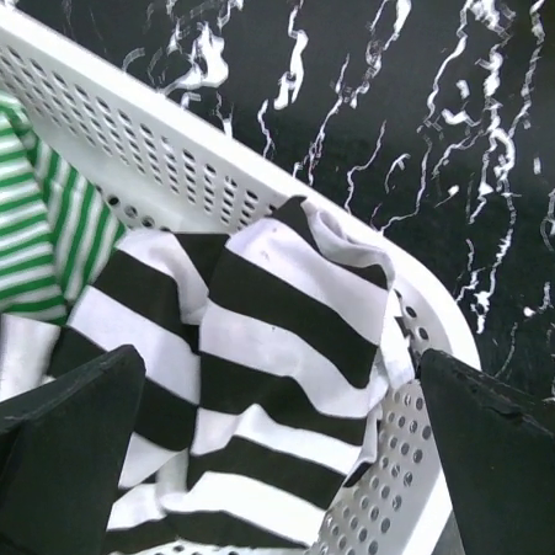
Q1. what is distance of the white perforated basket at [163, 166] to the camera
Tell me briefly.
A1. Maybe 244 millimeters.

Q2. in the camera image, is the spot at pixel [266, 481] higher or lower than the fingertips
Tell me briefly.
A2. In the camera image, the spot at pixel [266, 481] appears lower than the fingertips.

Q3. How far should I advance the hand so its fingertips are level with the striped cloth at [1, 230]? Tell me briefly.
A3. Still 74 millimeters.

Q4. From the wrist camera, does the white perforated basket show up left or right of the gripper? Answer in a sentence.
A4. The answer is left.

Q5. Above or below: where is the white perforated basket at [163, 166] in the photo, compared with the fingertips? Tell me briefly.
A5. In the photo, the white perforated basket at [163, 166] is above the fingertips.

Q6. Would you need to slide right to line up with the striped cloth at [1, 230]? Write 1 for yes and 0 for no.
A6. 0

